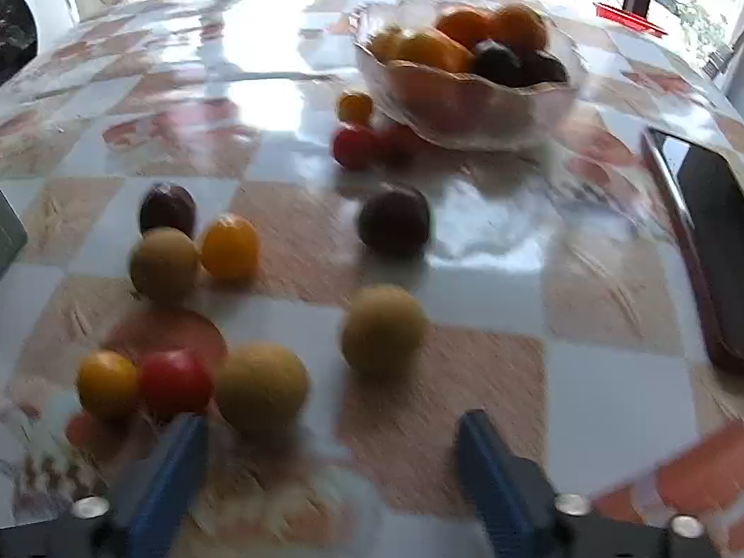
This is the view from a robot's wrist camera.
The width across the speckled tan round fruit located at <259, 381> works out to 2.4 cm.
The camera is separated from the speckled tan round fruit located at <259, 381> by 10.8 cm.
